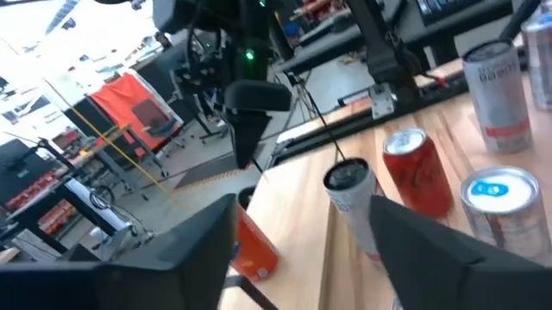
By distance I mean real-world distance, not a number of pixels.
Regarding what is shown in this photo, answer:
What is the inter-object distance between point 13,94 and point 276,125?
419.7cm

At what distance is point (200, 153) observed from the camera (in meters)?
4.479

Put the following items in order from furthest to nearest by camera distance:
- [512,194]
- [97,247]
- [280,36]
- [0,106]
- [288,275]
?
[0,106]
[97,247]
[280,36]
[288,275]
[512,194]

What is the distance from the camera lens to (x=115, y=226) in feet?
10.671

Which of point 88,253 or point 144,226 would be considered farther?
point 144,226

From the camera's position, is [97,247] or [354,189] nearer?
[354,189]

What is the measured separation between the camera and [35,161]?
273.7cm

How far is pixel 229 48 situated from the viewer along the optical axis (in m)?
0.311

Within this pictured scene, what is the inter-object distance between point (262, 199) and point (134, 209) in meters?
3.978

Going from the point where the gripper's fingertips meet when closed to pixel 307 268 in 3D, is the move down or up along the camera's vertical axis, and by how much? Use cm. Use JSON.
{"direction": "down", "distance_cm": 13.3}

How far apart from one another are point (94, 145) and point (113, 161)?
1.109 ft

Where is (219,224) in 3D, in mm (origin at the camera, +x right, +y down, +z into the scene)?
(-17, 19, 78)

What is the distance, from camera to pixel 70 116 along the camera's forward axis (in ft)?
15.306

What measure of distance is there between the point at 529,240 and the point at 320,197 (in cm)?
30.3

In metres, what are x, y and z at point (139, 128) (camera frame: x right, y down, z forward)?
(-2.521, -0.524, 5.036)

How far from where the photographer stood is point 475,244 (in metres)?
0.065

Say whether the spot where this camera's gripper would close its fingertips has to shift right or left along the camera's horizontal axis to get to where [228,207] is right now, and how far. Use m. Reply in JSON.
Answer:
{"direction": "left", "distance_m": 0.026}

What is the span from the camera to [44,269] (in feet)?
0.112

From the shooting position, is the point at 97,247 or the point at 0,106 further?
the point at 0,106

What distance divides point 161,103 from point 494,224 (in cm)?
570.8

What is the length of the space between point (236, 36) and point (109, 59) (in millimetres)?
5805

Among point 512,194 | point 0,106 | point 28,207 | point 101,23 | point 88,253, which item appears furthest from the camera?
point 101,23

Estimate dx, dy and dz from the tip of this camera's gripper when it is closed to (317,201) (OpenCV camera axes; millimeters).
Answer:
(59, 58, 378)

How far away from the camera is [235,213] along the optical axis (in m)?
0.094

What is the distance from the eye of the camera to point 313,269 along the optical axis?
1.226 ft

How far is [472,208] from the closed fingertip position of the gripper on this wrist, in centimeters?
19.7

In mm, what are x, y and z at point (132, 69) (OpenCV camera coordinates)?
(-2669, -1617, 5066)
